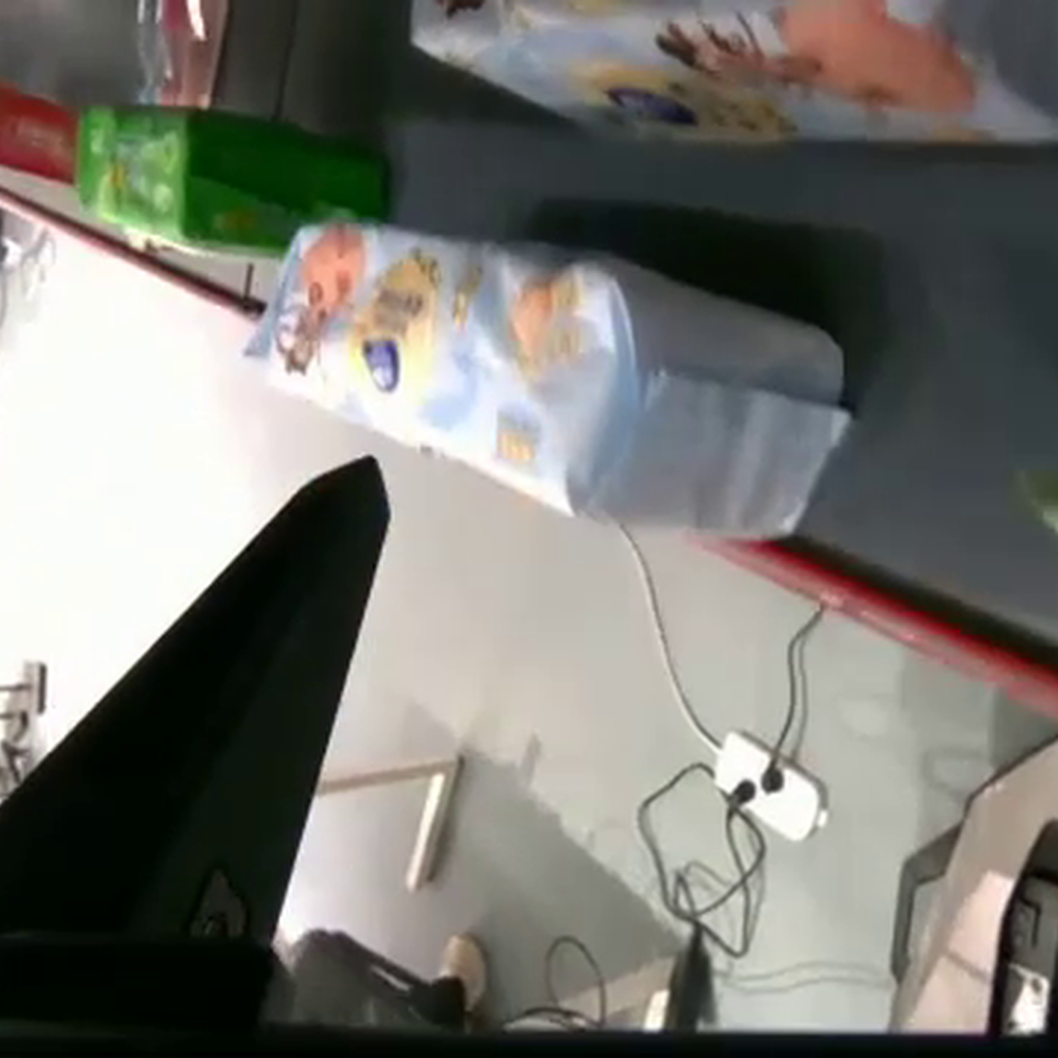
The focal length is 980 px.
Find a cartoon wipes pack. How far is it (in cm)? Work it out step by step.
Pixel: (630, 395)
Edges: (512, 487), (591, 259)
Size in pixels = √((591 − 512)² + (487 − 259)²) = 241 px
Physical size ≈ 6.9 cm
Depth = focal length × physical size ÷ size in pixels = 980 × 6.9 ÷ 241 = 28.1 cm
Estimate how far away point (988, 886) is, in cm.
103.6
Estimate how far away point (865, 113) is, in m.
0.277
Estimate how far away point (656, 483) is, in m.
0.279
